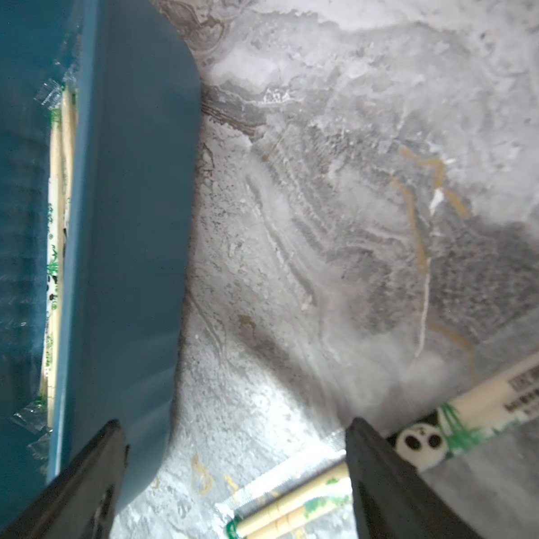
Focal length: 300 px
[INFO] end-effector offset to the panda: 5.6 cm right / 0.1 cm down / 0.1 cm back
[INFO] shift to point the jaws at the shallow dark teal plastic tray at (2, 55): 14.3 cm left / 11.3 cm up
